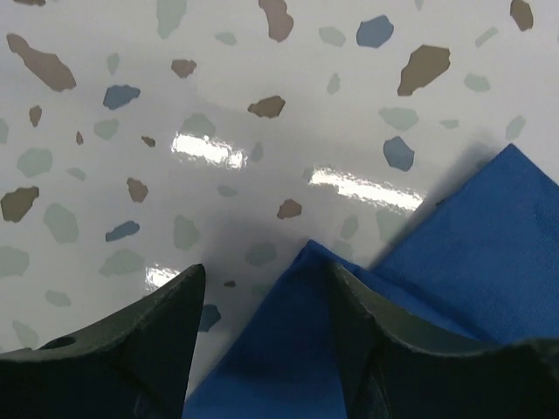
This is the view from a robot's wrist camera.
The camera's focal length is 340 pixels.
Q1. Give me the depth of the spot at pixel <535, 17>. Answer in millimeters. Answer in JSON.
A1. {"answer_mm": 140}

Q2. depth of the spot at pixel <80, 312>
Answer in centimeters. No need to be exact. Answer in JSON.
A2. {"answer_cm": 16}

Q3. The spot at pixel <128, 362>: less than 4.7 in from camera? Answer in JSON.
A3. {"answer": true}

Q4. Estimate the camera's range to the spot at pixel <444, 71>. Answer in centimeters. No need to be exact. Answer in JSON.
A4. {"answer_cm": 14}

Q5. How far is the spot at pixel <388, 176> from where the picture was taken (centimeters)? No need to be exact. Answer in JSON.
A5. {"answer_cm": 15}

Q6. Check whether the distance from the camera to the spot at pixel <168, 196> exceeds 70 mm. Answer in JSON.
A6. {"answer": true}

